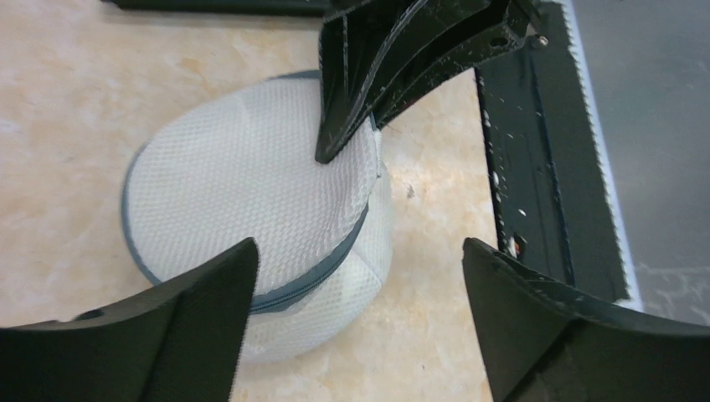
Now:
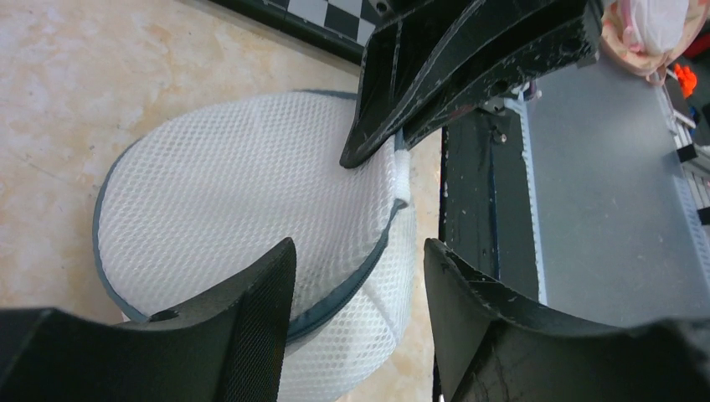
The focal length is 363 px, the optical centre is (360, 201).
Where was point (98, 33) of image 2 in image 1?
[147, 85]
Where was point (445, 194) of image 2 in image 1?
[487, 124]
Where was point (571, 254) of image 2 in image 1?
[644, 144]
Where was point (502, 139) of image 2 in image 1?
[542, 42]
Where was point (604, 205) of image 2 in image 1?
[687, 74]
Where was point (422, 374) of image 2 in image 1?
hidden
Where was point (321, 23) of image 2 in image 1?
out of view
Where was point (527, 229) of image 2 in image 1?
[585, 133]
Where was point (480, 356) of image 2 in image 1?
on the gripper
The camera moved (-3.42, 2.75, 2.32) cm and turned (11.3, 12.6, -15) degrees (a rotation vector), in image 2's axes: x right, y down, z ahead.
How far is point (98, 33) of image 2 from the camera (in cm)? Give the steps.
Same point in image 1: (147, 85)
Lens distortion: small
Corrected for the turn = (147, 85) rotated by (-11.3, -12.6, 15) degrees = (76, 82)
Shift in y = 82 - 33 = 49 px
Pixels from centre = 82 - 201 = -119 px
Depth = (focal length × move down - pixels from centre × move ahead) / shift = (363 × 2.75 - (-119) × 2.32) / 49 = (998.25 - (-276.08)) / 49 = 1274.33 / 49 = 26.0 cm
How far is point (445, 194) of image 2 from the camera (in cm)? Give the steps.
Same point in image 1: (487, 124)
Lens distortion: small
Corrected for the turn = (487, 124) rotated by (-11.3, -12.6, 15) degrees = (407, 221)
Shift in x = 407 - 445 = -38 px
Pixels from centre = 407 - 360 = 47 px
Depth = (focal length × move right - pixels from centre × move ahead) / shift = (363 × (-3.42) - 47 × 2.32) / (-38) = (-1241.46 - 109.04) / (-38) = -1350.5 / (-38) = 35.5 cm
